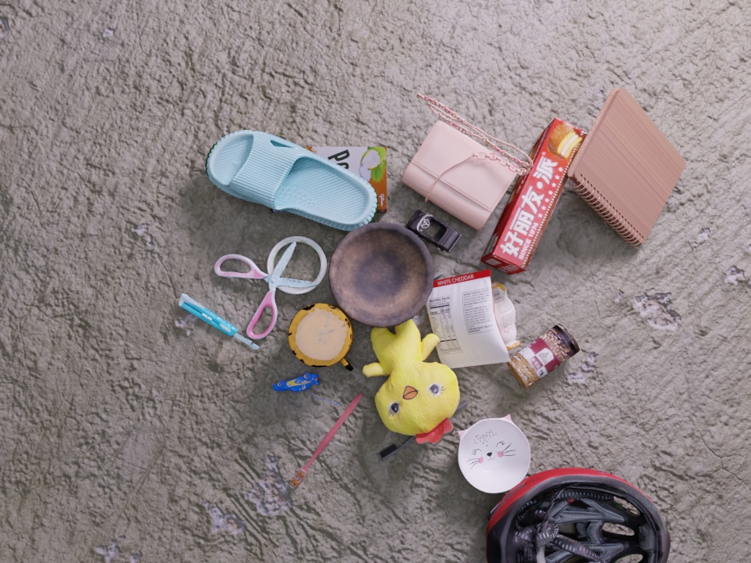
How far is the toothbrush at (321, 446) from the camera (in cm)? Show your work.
Opposite edges: (359, 393), (291, 488)
Actual size parallel to the image plane ≈ 18.7 cm
Apparent size = sqrt((359 - 291)^2 + (488 - 393)^2) = 117 px
Focal length ≈ 720 px
Distance from the camera = focal length * actual size / apparent size = 720 * 18.7 / 117 = 115.1 cm
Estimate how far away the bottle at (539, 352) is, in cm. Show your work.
Opposite edges: (514, 376), (572, 334)
Actual size parallel to the image plane ≈ 11.2 cm
Apparent size = sqrt((572 - 514)^2 + (376 - 334)^2) = 72 px
Distance from the camera = focal length * actual size / apparent size = 720 * 11.2 / 72 = 112.0 cm
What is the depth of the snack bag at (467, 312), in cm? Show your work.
Opposite edges: (455, 276), (475, 366)
Actual size parallel to the image plane ≈ 14.4 cm
Apparent size = sqrt((475 - 455)^2 + (366 - 276)^2) = 92 px
Distance from the camera = focal length * actual size / apparent size = 720 * 14.4 / 92 = 112.7 cm
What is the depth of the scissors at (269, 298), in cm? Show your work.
Opposite edges: (312, 240), (249, 337)
Actual size parallel to the image plane ≈ 18.4 cm
Apparent size = sqrt((312 - 249)^2 + (337 - 240)^2) = 116 px
Distance from the camera = focal length * actual size / apparent size = 720 * 18.4 / 116 = 114.2 cm
